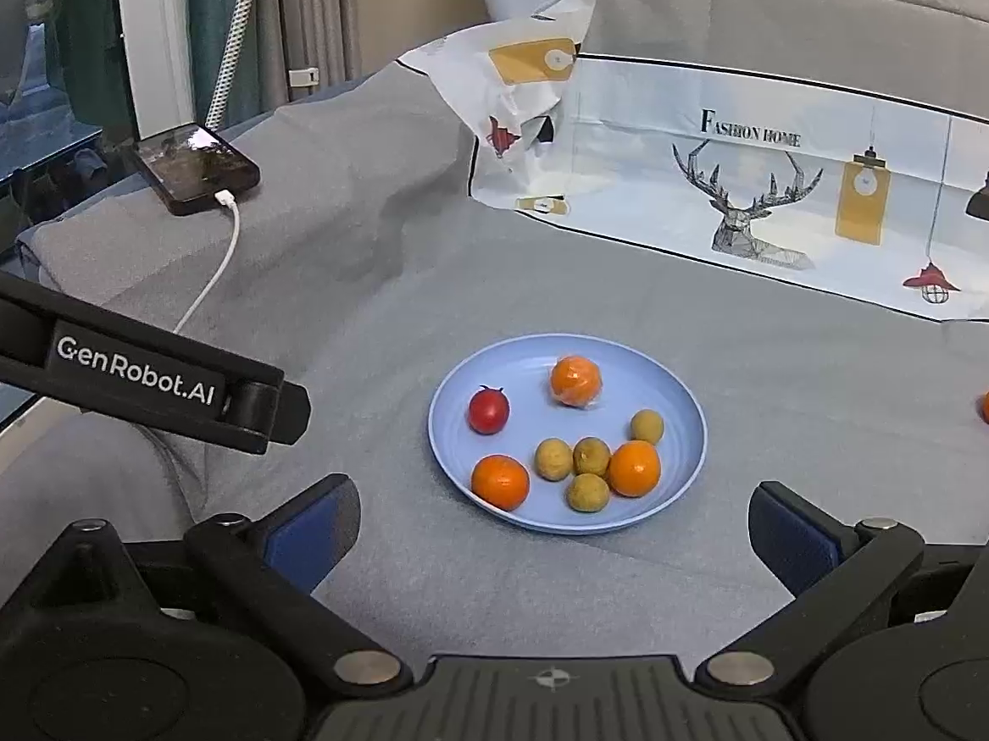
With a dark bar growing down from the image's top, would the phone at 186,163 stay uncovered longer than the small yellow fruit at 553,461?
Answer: no
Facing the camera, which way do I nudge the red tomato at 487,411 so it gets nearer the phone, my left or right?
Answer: right
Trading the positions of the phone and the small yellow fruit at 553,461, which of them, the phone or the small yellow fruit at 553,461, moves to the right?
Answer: the phone
